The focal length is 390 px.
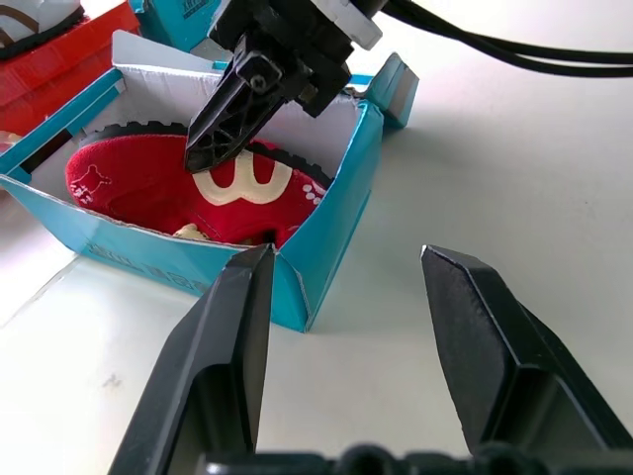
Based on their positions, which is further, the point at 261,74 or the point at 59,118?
the point at 59,118

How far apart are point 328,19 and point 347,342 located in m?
0.148

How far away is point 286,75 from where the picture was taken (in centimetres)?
17.2

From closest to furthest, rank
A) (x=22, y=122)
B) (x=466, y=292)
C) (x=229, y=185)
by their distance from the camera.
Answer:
(x=466, y=292) < (x=229, y=185) < (x=22, y=122)

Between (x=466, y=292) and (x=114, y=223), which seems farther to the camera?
(x=114, y=223)

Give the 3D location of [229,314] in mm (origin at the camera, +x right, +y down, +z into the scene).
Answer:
(-15, 13, 67)

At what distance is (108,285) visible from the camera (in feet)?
0.818

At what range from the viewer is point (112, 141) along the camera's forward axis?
0.666 ft

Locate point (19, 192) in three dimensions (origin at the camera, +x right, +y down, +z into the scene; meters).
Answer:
(-0.169, -0.027, 0.220)

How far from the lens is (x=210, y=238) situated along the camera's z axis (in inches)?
8.92

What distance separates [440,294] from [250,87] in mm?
129

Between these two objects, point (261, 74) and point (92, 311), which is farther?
point (92, 311)

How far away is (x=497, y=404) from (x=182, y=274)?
180mm

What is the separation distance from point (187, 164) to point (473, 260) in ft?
0.565

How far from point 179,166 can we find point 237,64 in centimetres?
7.2

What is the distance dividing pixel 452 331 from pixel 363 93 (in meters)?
0.177

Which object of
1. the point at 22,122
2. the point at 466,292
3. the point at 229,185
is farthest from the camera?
the point at 22,122

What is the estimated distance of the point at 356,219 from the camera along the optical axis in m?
0.240

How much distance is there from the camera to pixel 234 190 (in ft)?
0.733

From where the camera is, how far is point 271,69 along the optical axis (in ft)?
0.544

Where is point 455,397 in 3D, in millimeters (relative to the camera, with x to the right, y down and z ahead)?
(28, 32, 78)

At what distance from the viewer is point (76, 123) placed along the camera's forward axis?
25.9 centimetres

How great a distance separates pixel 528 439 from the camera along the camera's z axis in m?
0.064
